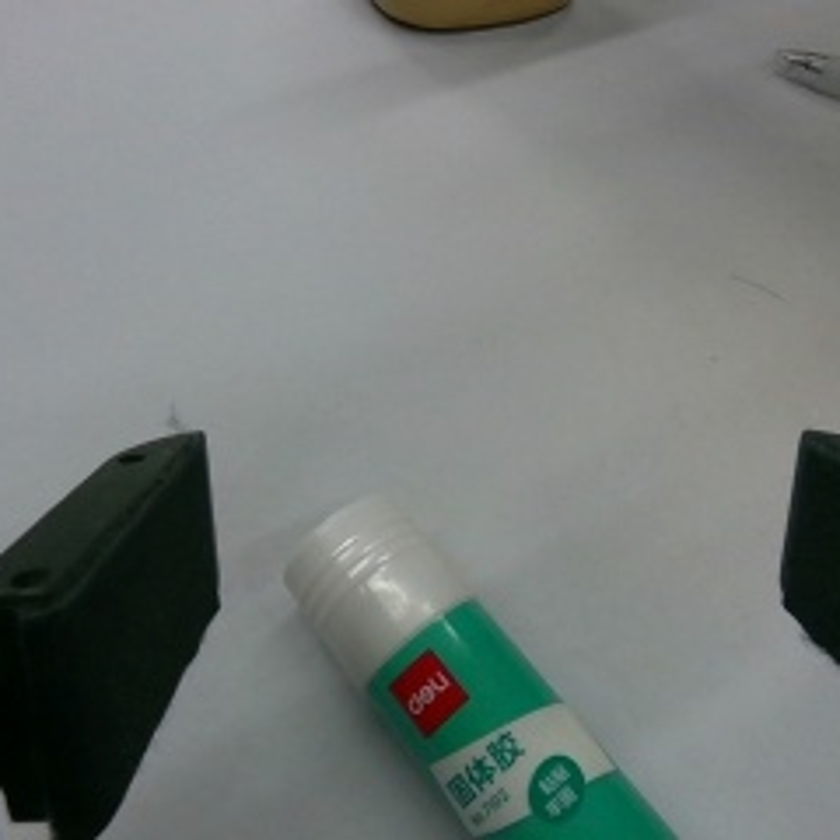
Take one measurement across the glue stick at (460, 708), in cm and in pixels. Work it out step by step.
True size ≈ 2.4 cm
Edges: (408, 752), (524, 656)
Size in pixels = √((524 − 408)² + (752 − 656)²) = 151 px
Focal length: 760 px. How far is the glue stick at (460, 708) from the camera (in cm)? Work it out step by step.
Depth = focal length × true size / size in pixels = 760 × 2.4 / 151 = 12.1 cm
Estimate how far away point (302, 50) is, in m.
0.25
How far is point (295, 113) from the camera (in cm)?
23.4
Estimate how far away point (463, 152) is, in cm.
22.9
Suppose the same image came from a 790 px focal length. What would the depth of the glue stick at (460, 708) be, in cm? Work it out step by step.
Depth = focal length × true size / size in pixels = 790 × 2.4 / 151 = 12.6 cm
